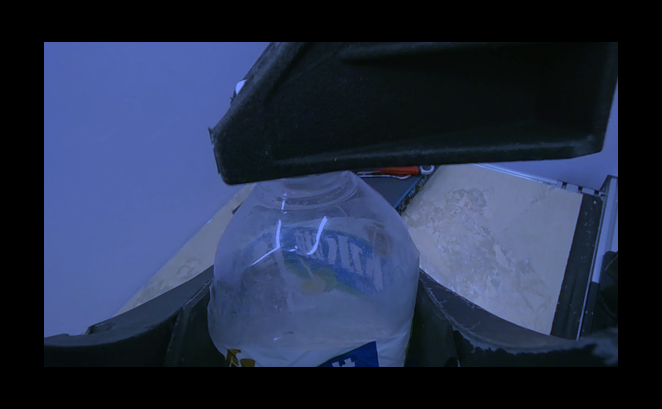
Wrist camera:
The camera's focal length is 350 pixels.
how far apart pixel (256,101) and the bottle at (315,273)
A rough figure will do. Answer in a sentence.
The distance separating pixel (256,101) and the bottle at (315,273) is roughly 5 cm.
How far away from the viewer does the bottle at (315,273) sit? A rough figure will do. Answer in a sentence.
The bottle at (315,273) has a depth from the camera of 9 cm.
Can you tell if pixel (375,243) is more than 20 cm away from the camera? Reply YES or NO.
NO
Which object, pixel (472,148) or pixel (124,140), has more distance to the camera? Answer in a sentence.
Ranking pixel (472,148) and pixel (124,140) by depth, the farther comes out as pixel (124,140).
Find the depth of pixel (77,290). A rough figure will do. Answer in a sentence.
Looking through the camera, pixel (77,290) is about 62 cm away.
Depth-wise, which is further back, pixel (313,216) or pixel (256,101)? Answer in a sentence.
Comparing pixel (313,216) with pixel (256,101), the object at greater depth is pixel (313,216).
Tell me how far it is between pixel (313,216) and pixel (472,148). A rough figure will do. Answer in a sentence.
The distance from pixel (313,216) to pixel (472,148) is 4 cm.
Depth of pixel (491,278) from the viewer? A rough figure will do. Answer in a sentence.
Pixel (491,278) is at a depth of 60 cm.
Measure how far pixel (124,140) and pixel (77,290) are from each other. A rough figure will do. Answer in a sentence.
The distance from pixel (124,140) to pixel (77,290) is 28 cm.
